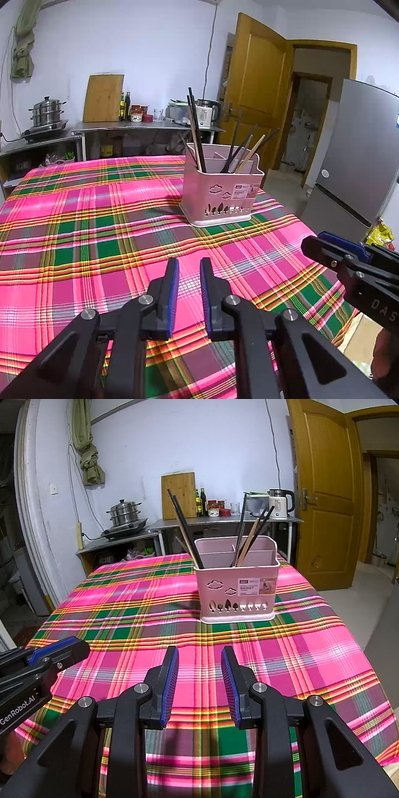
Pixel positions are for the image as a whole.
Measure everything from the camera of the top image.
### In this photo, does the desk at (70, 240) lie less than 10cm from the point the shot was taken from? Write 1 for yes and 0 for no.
0

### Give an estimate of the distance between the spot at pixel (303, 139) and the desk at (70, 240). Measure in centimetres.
437cm

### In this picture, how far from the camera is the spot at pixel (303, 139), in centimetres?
356cm

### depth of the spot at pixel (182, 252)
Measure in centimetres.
30cm

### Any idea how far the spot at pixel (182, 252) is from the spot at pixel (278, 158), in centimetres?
348cm

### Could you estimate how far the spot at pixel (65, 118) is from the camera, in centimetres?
125cm

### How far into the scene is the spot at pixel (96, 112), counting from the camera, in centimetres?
132cm

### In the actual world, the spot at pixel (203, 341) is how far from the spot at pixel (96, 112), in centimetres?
173cm

